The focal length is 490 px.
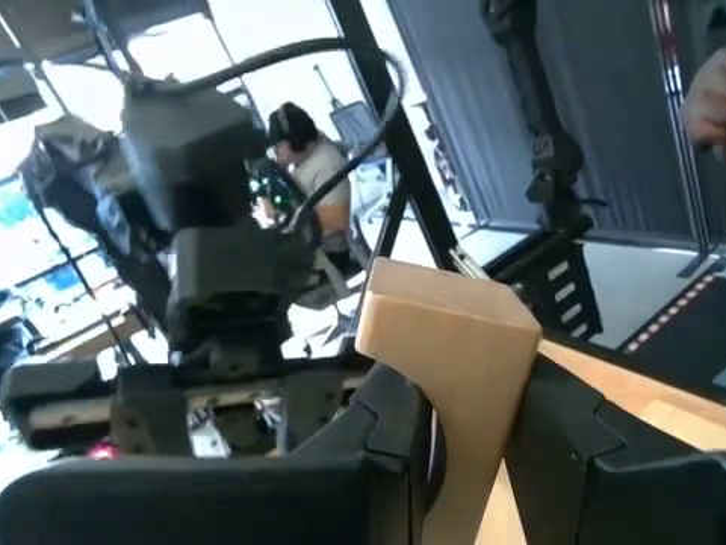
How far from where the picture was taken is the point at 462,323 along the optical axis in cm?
7.9

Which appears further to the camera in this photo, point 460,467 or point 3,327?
point 3,327

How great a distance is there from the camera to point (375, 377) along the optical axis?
0.083m

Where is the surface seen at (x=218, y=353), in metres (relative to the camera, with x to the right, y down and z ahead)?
(-0.069, 0.039, 0.246)

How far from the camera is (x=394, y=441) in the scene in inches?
2.42

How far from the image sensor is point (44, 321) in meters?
3.164

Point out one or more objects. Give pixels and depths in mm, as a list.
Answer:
- tan block [448, 364]: 81 mm

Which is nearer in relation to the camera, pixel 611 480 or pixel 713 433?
pixel 611 480

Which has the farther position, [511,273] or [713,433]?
[511,273]

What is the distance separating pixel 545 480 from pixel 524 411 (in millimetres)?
12

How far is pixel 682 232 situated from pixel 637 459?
8.054 feet

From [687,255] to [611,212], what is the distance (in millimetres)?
438

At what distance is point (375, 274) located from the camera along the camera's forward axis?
9.4cm

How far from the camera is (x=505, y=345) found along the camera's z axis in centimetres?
7.9

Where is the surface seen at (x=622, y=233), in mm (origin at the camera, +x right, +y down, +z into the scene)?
(1315, -196, 2356)

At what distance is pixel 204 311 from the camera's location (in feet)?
0.773

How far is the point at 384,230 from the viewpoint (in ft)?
2.244

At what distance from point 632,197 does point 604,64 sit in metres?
0.625
